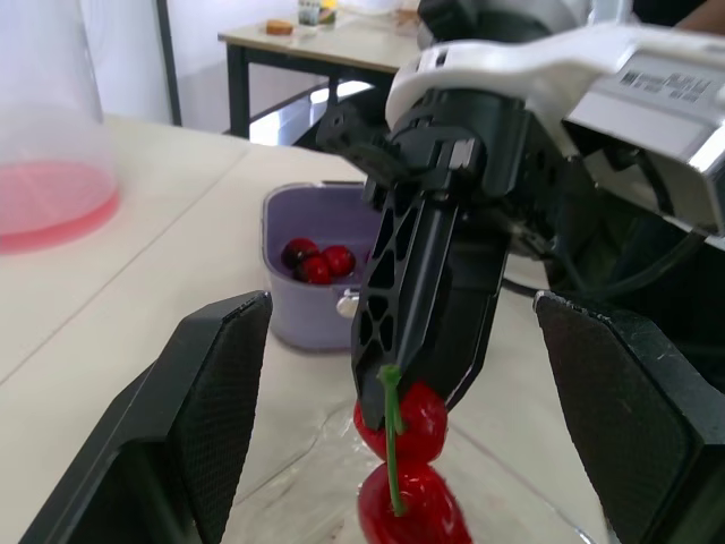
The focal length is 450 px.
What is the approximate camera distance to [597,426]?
7.5 centimetres

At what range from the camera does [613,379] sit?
0.07m

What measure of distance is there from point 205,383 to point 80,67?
0.46 meters

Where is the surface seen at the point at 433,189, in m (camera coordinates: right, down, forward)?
(0.018, -0.023, 0.121)

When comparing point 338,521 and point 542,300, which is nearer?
point 542,300

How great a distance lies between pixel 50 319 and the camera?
1.096 ft

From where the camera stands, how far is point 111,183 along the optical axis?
0.46 m

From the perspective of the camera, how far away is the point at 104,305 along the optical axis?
0.35 m

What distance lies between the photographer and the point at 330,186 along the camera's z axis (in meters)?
0.39

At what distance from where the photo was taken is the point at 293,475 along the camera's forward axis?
9.74 inches

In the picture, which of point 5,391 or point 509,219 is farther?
point 5,391

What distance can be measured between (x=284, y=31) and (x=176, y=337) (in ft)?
4.32

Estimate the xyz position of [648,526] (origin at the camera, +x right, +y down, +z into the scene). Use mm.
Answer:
(40, 36, 63)

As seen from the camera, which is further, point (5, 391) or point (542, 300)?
point (5, 391)

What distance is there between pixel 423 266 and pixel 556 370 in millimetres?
41

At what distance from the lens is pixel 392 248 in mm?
124

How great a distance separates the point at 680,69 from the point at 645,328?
0.228 ft
